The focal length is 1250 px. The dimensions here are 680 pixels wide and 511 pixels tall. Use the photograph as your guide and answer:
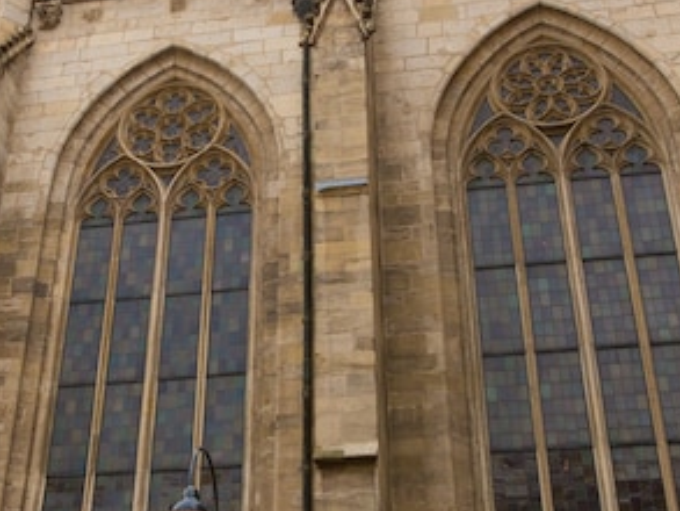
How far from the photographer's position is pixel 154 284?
13.5m

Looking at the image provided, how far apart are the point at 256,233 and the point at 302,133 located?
4.11 ft

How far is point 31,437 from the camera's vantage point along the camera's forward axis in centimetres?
1243

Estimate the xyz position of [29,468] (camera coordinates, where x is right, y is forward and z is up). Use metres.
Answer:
(-3.08, 12.25, -2.11)

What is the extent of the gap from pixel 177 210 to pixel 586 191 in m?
4.48

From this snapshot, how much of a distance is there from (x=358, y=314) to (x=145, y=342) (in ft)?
9.73

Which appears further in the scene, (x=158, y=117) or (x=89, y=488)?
(x=158, y=117)

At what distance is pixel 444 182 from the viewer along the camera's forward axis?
13.6 metres

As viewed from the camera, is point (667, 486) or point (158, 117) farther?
point (158, 117)

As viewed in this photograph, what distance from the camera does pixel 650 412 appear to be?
12.1 meters

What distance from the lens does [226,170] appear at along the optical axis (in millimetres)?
14367

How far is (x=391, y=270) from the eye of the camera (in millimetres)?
12764

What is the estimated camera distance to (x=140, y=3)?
52.1 ft

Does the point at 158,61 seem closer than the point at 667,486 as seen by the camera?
No

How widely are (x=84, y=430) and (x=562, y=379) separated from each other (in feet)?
15.6

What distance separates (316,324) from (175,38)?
5593 mm

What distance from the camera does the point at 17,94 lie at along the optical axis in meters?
15.1

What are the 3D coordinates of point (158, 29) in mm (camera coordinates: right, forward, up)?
(-2265, 15527, 2839)

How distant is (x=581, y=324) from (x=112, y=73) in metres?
6.45

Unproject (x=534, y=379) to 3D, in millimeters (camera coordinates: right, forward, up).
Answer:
(1855, 12322, -1188)

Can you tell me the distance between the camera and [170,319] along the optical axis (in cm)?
1330
